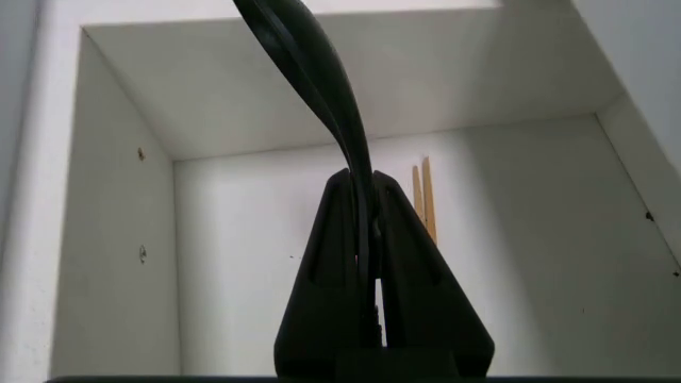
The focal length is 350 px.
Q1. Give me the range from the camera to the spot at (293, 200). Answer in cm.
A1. roughly 27.4 cm

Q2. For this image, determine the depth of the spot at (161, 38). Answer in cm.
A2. roughly 18.2 cm

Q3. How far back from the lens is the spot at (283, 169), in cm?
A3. roughly 28.3 cm

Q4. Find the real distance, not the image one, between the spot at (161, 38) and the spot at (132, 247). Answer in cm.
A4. roughly 11.1 cm

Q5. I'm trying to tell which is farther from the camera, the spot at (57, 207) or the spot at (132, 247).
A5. the spot at (132, 247)

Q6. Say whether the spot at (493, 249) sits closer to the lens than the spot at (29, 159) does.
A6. no

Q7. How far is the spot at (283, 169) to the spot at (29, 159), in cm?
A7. roughly 16.9 cm

